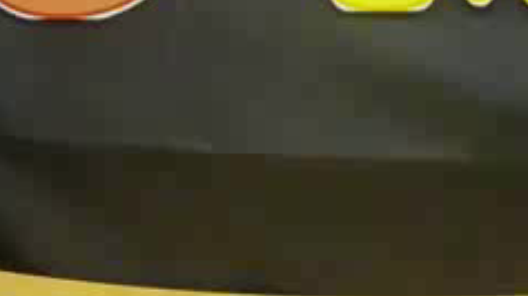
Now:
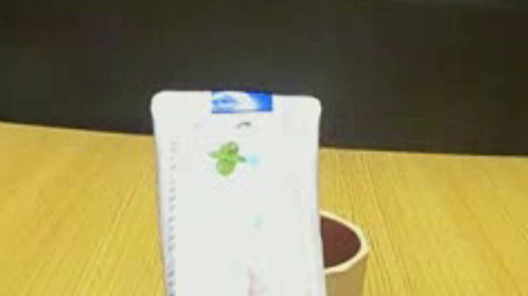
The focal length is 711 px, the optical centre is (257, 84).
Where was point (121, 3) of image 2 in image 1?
[187, 168]
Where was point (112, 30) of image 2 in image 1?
[177, 194]
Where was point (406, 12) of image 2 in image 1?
[461, 166]
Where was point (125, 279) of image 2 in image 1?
out of view
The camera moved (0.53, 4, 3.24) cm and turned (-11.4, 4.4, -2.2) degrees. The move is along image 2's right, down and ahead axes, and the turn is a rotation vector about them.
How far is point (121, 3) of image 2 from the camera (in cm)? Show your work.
Match in image 1: (187, 168)
Lens distortion: too large to triangulate
Estimated depth ~ 68.9 cm
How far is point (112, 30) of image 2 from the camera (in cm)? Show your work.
Match in image 1: (177, 194)
Lens distortion: too large to triangulate
Estimated depth ~ 69.6 cm
